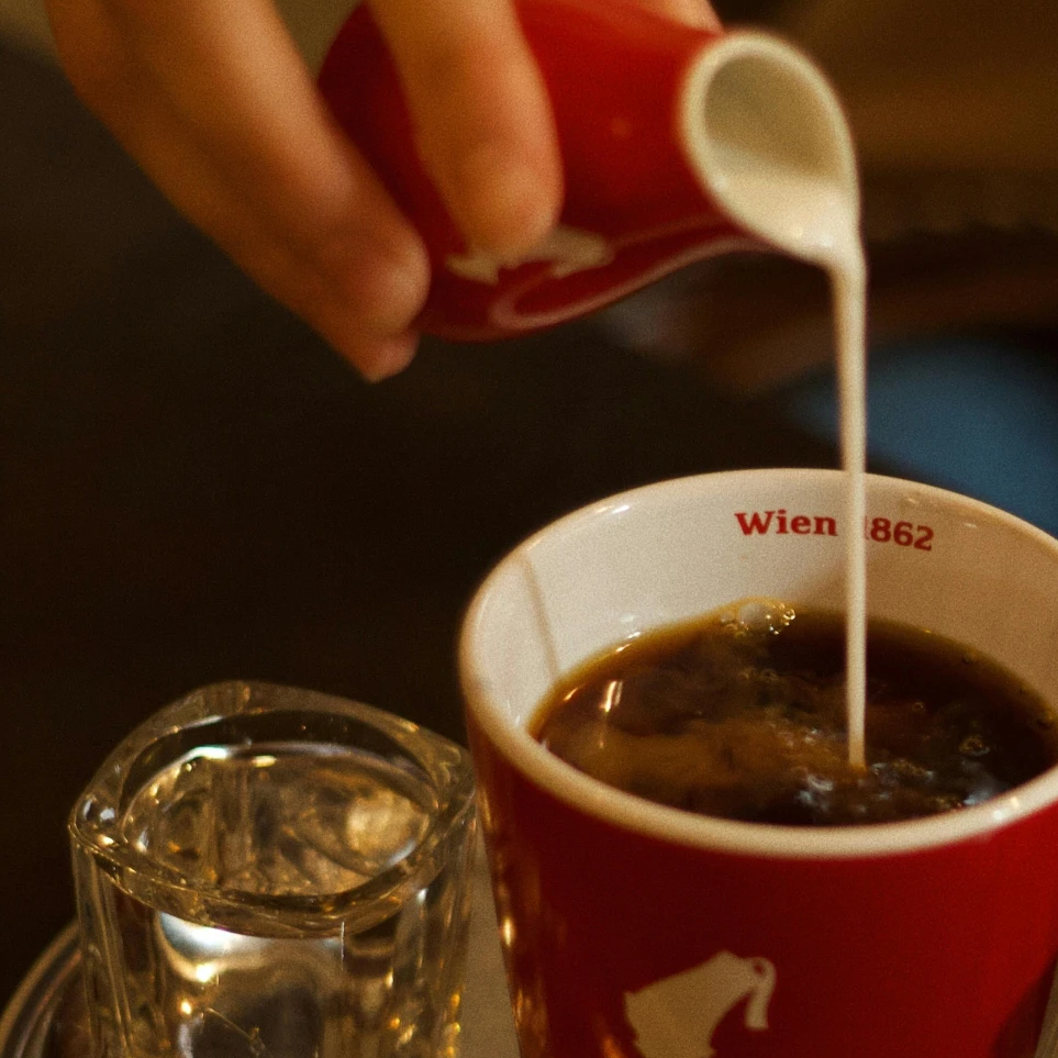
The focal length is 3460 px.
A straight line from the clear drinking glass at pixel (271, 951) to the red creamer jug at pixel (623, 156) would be 13.0 cm long.
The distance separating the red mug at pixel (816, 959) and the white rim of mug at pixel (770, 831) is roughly 1.9 cm.
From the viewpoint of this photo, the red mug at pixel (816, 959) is 43.7 cm away.
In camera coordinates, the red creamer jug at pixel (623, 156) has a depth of 43.7 cm.
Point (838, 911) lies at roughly 43.3 cm from the camera.
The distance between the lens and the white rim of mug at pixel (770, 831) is 42.9 cm.
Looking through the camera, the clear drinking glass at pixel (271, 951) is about 49.0 cm away.
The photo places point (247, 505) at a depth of 65.9 cm.
